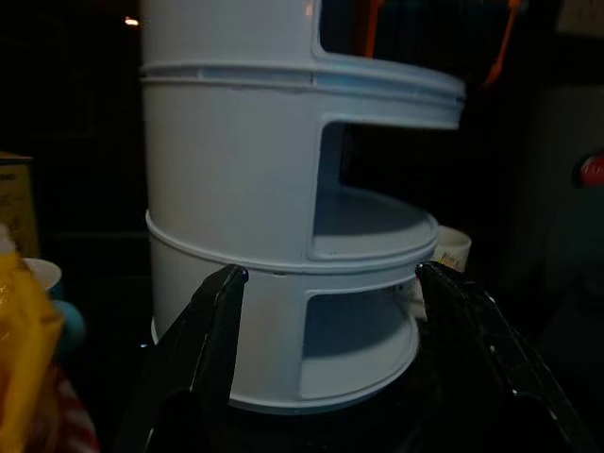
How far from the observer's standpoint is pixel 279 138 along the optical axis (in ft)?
0.698

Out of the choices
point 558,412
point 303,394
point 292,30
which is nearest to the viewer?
point 558,412

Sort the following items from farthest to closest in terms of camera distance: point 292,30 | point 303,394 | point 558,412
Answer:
point 303,394, point 292,30, point 558,412

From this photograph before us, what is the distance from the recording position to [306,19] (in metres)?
0.193

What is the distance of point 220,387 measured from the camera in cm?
7.7

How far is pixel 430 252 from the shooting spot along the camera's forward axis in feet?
0.983

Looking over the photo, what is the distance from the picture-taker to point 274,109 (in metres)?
0.207

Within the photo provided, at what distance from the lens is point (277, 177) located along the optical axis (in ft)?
0.721

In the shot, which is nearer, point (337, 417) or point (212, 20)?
point (212, 20)

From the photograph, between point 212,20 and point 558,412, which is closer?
point 558,412

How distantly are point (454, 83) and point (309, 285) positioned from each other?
0.159 metres

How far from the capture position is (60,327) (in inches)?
6.26

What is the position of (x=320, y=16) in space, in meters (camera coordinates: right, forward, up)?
(0.007, 0.195, 0.106)

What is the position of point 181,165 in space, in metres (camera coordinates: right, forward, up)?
(-0.076, 0.233, 0.036)

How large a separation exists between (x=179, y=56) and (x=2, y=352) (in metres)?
0.166

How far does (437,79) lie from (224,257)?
0.169 meters

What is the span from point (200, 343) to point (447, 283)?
0.191 feet

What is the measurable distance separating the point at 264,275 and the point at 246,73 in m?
0.117

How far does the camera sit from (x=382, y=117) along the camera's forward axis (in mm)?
219

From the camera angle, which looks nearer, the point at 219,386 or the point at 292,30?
the point at 219,386

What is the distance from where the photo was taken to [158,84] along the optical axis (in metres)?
0.230

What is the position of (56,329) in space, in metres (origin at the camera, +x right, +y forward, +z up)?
(-0.102, 0.155, -0.043)

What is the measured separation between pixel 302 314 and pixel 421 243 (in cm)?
10.8
